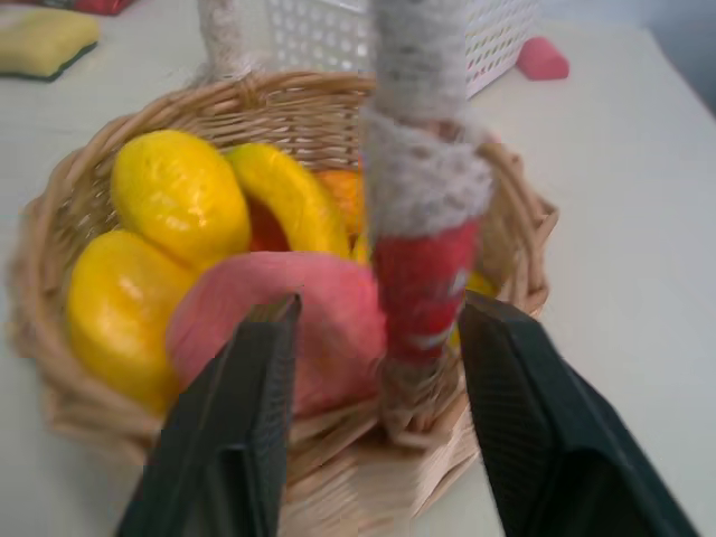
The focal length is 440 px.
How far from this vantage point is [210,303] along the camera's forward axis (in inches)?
4.84

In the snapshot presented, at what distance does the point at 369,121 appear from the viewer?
0.065 metres

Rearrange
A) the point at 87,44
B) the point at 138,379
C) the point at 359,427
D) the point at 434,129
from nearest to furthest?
1. the point at 434,129
2. the point at 359,427
3. the point at 138,379
4. the point at 87,44

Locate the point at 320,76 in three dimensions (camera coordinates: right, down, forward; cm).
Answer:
(-1.7, -10.2, 23.4)

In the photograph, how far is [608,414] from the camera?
2.44 inches

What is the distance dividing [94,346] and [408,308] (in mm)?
105

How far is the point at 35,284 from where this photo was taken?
15.2 cm

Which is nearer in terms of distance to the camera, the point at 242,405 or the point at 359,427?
the point at 242,405

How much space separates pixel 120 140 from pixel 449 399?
7.16 inches

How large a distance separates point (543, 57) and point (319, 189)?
1.158ft

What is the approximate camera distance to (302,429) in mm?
97

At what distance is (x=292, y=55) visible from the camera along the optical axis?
366 mm

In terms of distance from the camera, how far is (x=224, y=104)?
0.223 metres

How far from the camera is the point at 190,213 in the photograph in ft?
0.567

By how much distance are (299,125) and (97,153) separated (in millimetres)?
101

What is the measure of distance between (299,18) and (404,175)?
13.16 inches

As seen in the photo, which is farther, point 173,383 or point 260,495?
point 173,383

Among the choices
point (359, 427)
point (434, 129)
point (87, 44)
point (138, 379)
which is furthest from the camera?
point (87, 44)

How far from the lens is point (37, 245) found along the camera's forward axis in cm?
15.9

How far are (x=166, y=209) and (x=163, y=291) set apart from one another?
0.124 feet

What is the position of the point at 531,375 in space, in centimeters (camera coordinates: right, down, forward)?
(2.7, 1.6, 6.5)

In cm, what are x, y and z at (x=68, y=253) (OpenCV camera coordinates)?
(-11.4, -0.6, 17.5)
